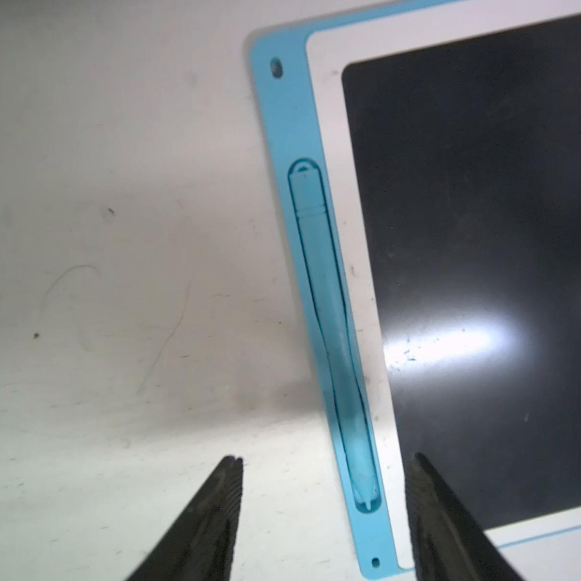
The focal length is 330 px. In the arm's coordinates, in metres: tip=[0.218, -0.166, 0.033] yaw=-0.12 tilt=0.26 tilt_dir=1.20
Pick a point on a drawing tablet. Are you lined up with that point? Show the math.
Drawing tablet: at (570, 252)
Where the gripper would land: (321, 414)
Offset right in the picture ≈ 0.087 m
Offset up in the picture ≈ 0.056 m
Picture right, in the arm's axes = (cos(yaw), sin(yaw)) = (cos(-0.12), sin(-0.12)) = (0.993, -0.120)
Picture up, in the arm's axes = (-sin(yaw), cos(yaw)) = (0.120, 0.993)
Move = offset right × picture right + offset up × picture up = 0.087 × (0.993, -0.120) + 0.056 × (0.120, 0.993) = (0.093, 0.045) m
Goal = tip + move = (0.218, -0.166) + (0.093, 0.045) = (0.311, -0.121) m
Length of the move = √(0.093² + 0.045²) = 0.103 m
Lined up (within 0.02 m)? 0.103 ≥ 0.02, so no
